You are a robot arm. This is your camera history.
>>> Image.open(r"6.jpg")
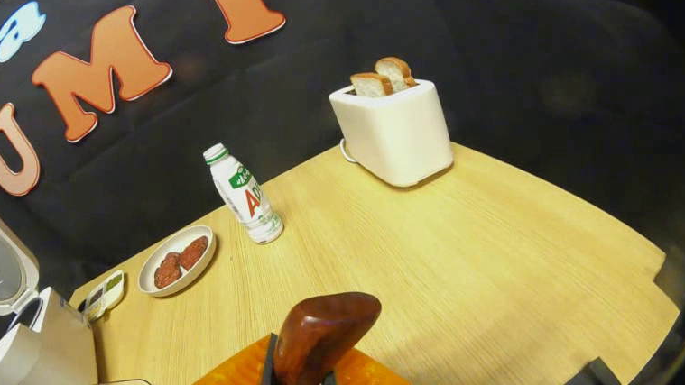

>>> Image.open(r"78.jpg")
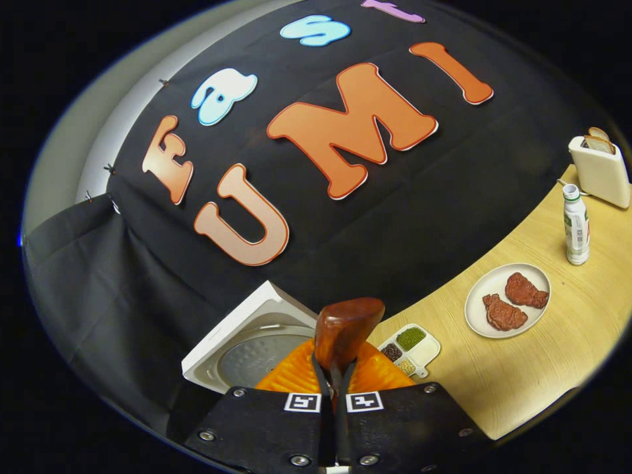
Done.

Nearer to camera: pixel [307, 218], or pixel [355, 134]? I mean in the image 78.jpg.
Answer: Of pixel [307, 218] and pixel [355, 134], the camera is closer to pixel [355, 134].
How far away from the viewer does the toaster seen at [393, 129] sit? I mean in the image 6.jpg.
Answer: Along the camera's viewing axis, the toaster seen at [393, 129] is 0.379 m out.
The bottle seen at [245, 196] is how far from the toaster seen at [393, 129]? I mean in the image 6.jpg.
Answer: The direct distance between the toaster seen at [393, 129] and the bottle seen at [245, 196] works out to 0.241 m.
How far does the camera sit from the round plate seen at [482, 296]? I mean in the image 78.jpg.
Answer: The estimated depth of the round plate seen at [482, 296] from the camera is 0.360 m.
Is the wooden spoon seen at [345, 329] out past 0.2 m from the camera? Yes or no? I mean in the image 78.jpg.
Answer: no
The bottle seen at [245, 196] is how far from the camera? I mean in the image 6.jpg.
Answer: The bottle seen at [245, 196] lies at roughly 0.418 m from the camera.
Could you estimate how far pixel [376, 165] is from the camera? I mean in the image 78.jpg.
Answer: The camera sees pixel [376, 165] at a depth of 0.485 m.
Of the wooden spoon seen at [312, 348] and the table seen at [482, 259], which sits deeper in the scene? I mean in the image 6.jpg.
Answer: Depth comparison of the wooden spoon seen at [312, 348] and the table seen at [482, 259]: the farther is the table.
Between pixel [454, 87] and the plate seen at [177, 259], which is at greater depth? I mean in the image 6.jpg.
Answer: Of pixel [454, 87] and the plate seen at [177, 259], the more distant from the viewpoint is pixel [454, 87].
